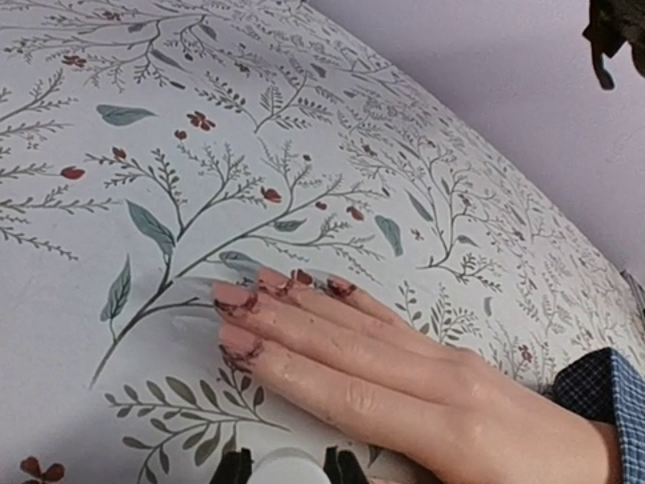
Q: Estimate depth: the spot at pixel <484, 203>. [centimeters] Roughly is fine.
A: about 41cm
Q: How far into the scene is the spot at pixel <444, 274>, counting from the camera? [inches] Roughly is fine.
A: about 11in
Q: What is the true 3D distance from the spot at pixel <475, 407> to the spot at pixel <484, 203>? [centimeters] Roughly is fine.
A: about 30cm
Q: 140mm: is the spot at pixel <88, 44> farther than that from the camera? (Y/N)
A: Y
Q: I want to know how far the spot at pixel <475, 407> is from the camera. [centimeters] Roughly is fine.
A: about 14cm
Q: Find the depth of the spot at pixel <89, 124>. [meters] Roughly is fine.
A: about 0.18m
